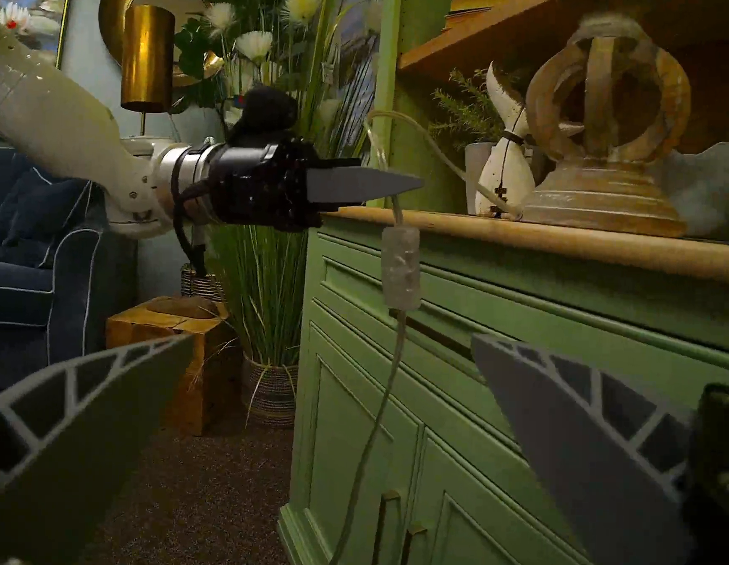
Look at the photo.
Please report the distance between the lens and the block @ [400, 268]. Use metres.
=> 0.304 m
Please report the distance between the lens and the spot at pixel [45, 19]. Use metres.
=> 1.597 m
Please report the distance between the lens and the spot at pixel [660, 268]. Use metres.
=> 0.226 m
